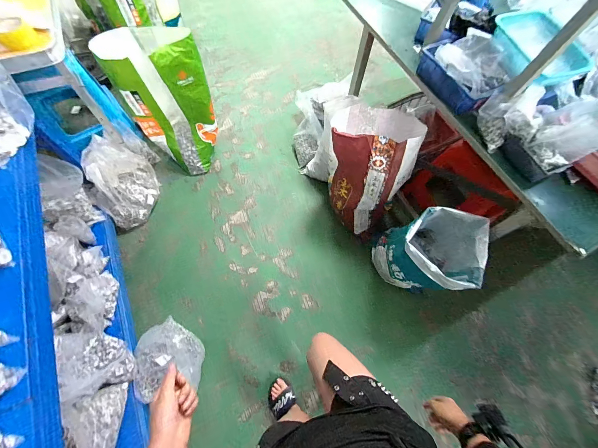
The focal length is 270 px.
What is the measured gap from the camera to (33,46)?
838mm

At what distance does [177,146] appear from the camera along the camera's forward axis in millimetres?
1347

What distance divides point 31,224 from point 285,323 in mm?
927

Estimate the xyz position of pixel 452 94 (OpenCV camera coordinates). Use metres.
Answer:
(0.458, -0.389, 0.803)

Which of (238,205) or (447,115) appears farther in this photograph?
(238,205)

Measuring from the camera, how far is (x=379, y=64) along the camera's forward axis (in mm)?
1612

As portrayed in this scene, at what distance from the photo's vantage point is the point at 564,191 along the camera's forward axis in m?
0.74

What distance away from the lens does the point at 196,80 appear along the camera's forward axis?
1.10 m

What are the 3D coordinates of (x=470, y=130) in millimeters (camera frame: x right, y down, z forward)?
(506, -276, 790)

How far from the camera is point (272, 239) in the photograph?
1322mm

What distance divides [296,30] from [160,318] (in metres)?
2.11

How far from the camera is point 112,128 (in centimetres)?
113.3

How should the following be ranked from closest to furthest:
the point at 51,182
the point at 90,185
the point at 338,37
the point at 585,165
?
1. the point at 585,165
2. the point at 51,182
3. the point at 90,185
4. the point at 338,37

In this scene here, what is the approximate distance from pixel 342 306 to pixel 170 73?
1217 mm

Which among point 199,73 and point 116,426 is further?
point 199,73

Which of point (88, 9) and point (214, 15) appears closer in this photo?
point (88, 9)

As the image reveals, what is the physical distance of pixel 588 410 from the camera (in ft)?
3.71

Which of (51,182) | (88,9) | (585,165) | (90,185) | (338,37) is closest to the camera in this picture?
(585,165)

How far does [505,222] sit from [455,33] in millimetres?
671

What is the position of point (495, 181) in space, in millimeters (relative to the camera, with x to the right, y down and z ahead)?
(660, -145, 901)

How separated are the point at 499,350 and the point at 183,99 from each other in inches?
68.74

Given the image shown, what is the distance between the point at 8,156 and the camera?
799 mm

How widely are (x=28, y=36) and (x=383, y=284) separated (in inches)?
62.91
